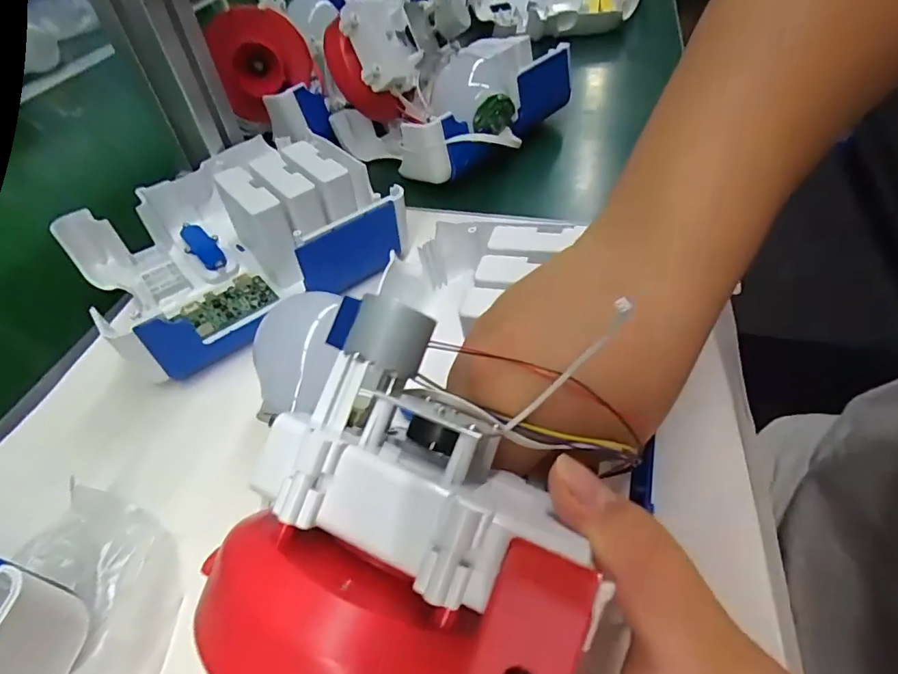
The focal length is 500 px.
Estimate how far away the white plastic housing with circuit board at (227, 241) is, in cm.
31.8
